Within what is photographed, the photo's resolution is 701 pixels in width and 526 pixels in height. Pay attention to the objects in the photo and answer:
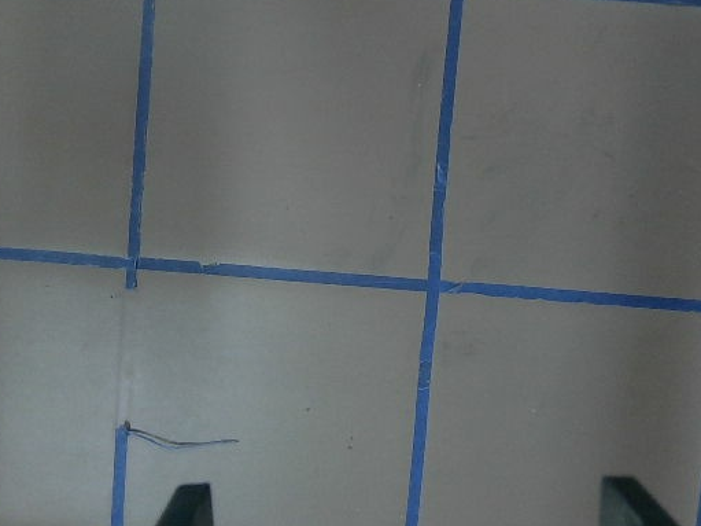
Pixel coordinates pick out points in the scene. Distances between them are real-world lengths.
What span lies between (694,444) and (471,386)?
18.8 cm

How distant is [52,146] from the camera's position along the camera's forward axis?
1.700 ft

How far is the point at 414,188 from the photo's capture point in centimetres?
51.1

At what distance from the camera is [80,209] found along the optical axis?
0.521 m

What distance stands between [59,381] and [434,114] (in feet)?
1.234

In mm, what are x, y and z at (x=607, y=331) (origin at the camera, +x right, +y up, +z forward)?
(207, -55, 513)

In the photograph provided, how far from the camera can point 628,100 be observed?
19.73 inches

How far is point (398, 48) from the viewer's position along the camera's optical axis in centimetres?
50.5

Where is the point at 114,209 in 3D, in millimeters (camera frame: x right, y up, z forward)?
(-191, 43, 520)

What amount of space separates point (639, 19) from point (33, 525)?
2.112ft

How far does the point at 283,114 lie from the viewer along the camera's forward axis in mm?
511

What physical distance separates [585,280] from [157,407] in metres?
0.364

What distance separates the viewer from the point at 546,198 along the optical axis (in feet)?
1.666

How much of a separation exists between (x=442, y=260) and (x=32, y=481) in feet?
1.276

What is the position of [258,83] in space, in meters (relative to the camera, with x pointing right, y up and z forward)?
(-0.073, 0.143, 0.510)

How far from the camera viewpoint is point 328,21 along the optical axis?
505 mm

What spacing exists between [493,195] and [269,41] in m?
0.216

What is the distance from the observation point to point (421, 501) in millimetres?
526
